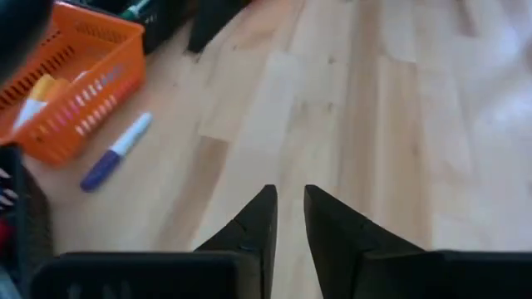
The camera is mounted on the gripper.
**Question:** vertical offset of the orange bin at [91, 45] from the tool axis in the tool frame? Answer in centimetres. Roughly is fine.
**Answer:** Shift 7 centimeters up to line up.

**Question:** Estimate the camera's range to the purple-capped marker. Answer in centimetres. Roughly is fine.
**Answer:** Its depth is about 22 centimeters.

**Question:** Where does the purple-capped marker sit, left or right, with respect to the gripper?
**Answer:** Left for the purple-capped marker.

**Question:** Still short of the orange bin after the jaws advance 30 centimeters straight ahead?
**Answer:** No.

**Question:** Left of the end effector or right of it, where's the orange bin?
**Answer:** My answer: left.

